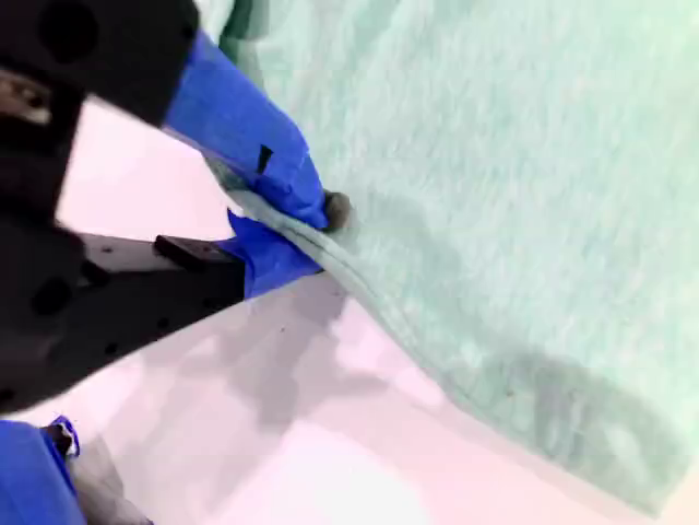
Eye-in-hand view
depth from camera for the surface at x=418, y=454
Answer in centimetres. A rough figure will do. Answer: ~12 centimetres
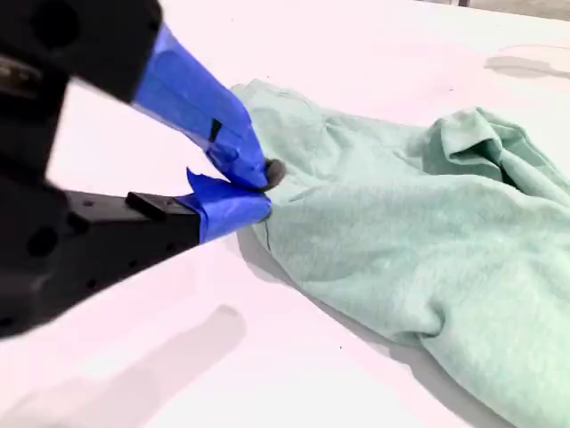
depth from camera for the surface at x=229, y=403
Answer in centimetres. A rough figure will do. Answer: ~12 centimetres
